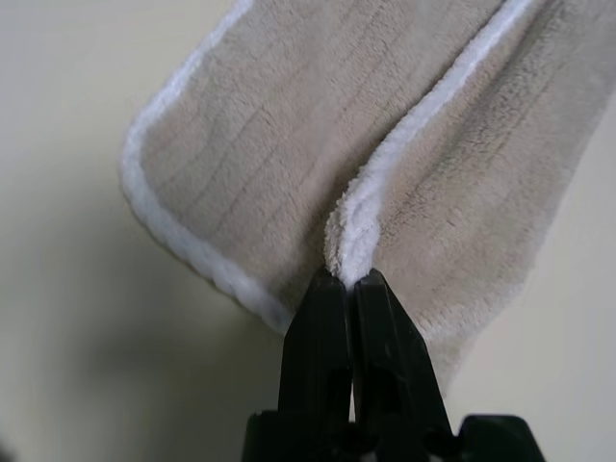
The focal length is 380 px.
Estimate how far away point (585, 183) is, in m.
0.173
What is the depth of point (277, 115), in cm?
15.3
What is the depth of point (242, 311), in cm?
13.7
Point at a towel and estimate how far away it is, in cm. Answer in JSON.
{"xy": [400, 137], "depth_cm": 14.2}
